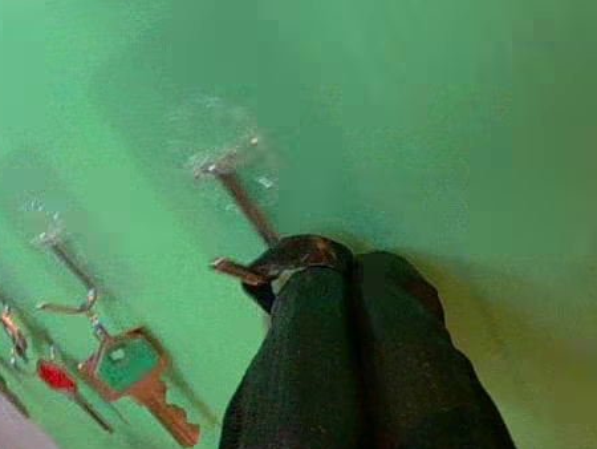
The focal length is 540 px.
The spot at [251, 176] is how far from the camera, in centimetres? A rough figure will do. ~10 centimetres
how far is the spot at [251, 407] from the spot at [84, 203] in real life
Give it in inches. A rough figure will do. ~4 inches
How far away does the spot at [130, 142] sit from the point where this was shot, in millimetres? ~112 millimetres
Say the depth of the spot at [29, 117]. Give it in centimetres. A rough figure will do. ~13 centimetres
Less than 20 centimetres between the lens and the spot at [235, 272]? Yes
